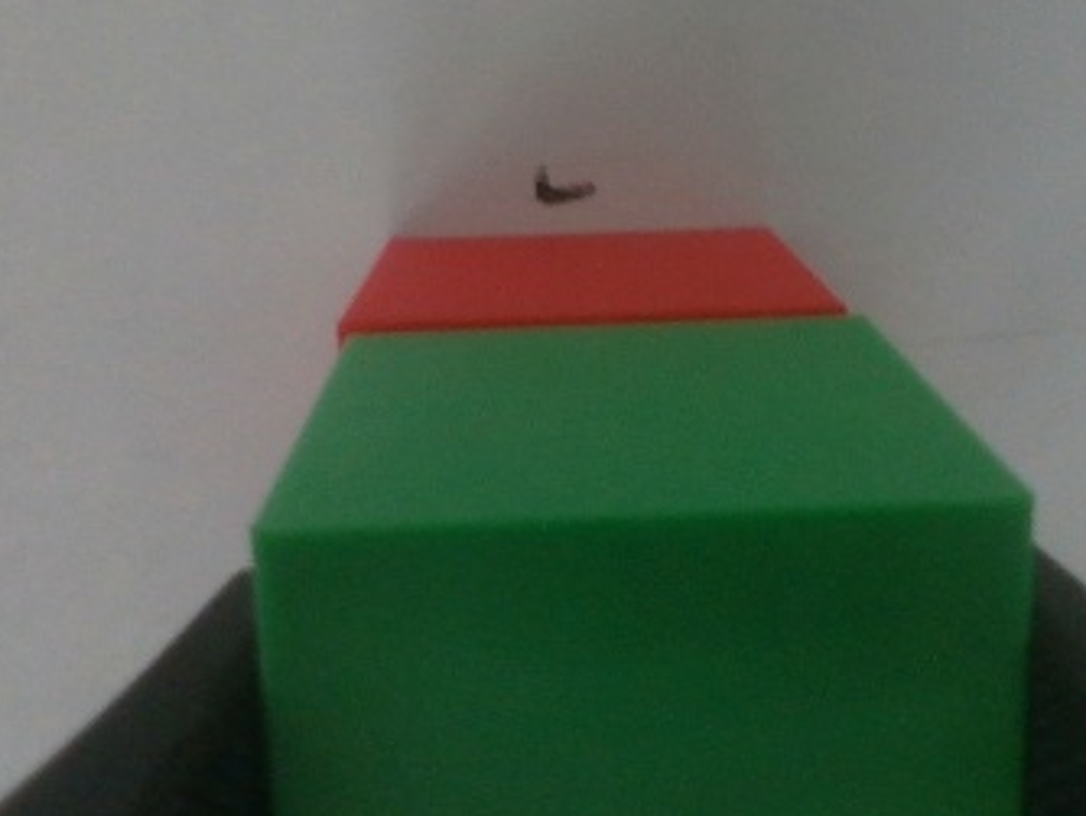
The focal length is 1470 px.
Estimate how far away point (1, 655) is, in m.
0.186
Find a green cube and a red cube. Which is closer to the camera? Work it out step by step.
Green cube: pixel (651, 593), depth ≈ 9.1 cm
Red cube: pixel (586, 274), depth ≈ 15.7 cm
Comparison: 9.1 < 15.7
Answer: green cube
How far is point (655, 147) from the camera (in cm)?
17.8
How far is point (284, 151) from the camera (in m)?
0.175
